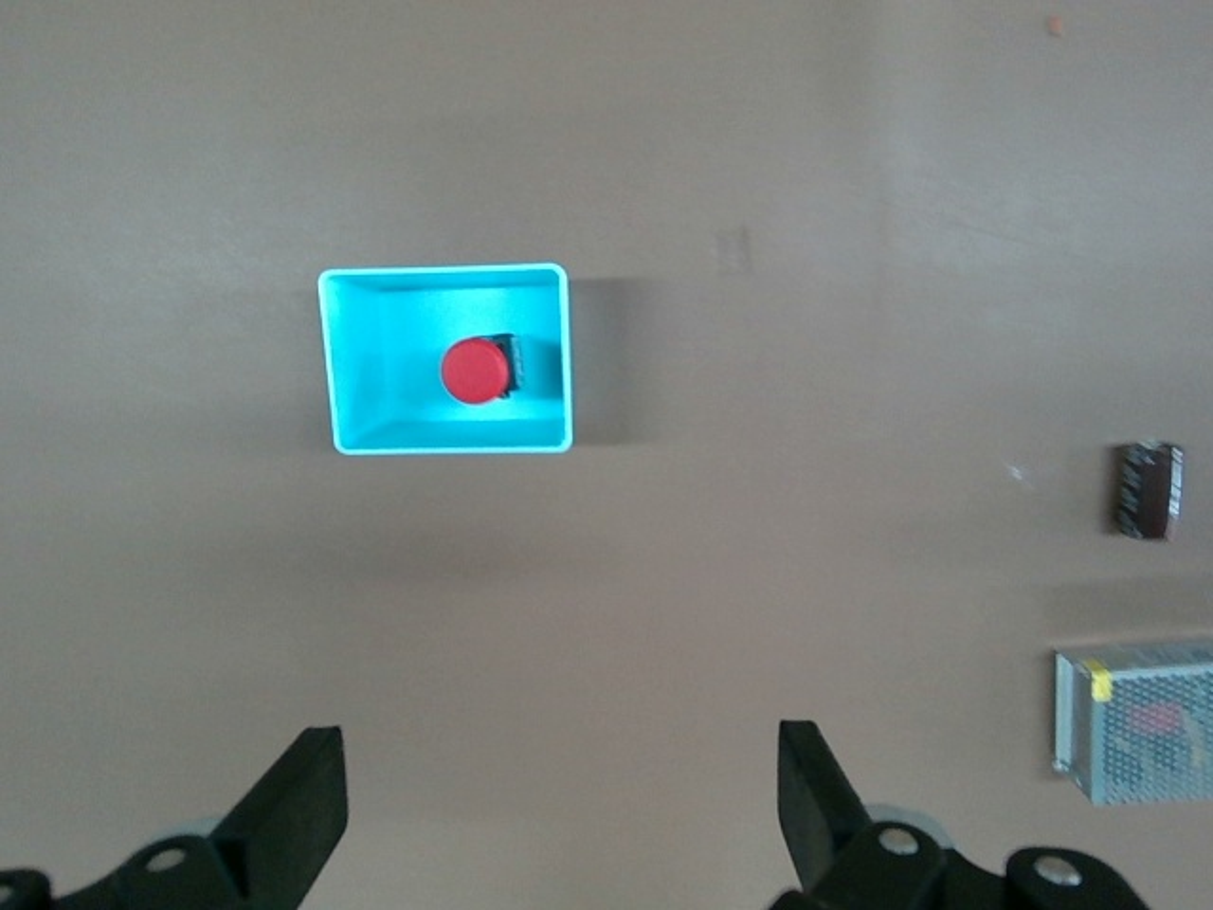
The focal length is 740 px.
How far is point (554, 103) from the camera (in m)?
0.461
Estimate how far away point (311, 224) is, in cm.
48.5
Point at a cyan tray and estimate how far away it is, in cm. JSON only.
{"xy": [448, 273], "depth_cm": 42.2}
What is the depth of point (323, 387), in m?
0.508
